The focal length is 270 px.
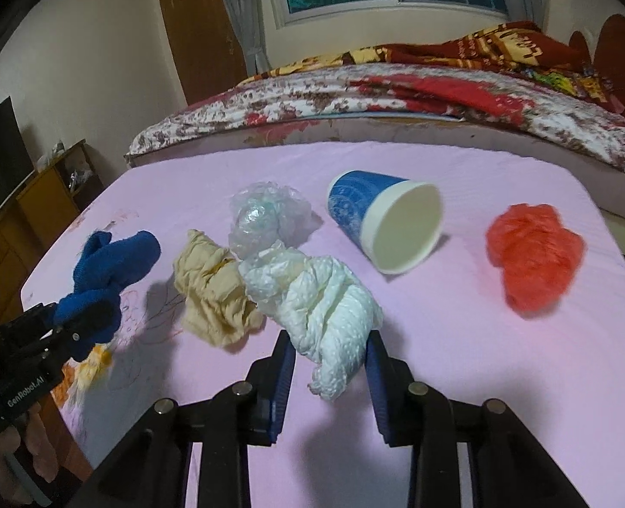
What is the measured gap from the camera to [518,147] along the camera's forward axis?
31.5 cm

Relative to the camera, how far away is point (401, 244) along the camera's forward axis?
0.180 m

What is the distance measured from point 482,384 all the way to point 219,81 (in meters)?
2.548

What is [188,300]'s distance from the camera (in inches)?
6.82

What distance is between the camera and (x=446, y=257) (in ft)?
0.642

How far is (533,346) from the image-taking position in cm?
12.1

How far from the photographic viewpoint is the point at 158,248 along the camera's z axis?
0.689 ft

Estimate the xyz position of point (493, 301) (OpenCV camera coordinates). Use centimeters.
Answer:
(13.0, 3.2, 15.5)

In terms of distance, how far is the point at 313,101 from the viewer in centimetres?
44.6

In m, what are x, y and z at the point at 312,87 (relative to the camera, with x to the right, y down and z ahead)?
(-0.004, -0.324, 0.439)

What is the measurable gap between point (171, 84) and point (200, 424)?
3016 mm

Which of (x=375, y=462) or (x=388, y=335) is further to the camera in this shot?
(x=388, y=335)

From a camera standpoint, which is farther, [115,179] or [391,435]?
[115,179]

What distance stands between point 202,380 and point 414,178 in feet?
0.988

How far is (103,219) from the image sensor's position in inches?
17.71

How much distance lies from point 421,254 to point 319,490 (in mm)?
181

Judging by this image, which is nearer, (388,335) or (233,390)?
(233,390)

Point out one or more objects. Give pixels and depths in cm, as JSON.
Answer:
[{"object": "bed", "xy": [411, 89], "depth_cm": 35.9}]
